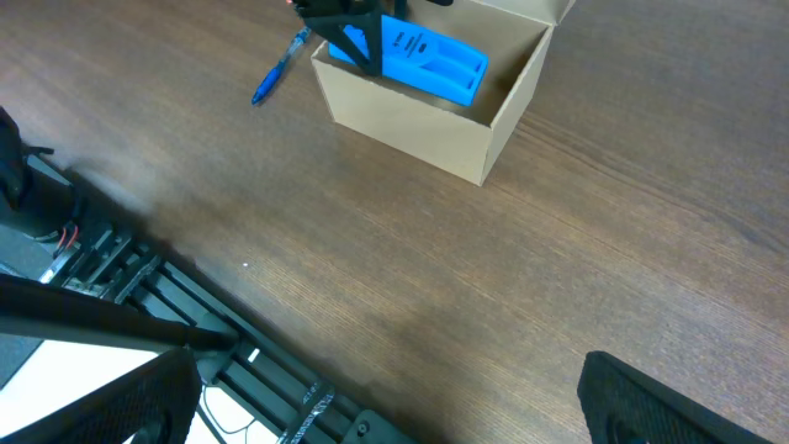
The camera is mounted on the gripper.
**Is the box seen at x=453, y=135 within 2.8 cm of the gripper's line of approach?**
No

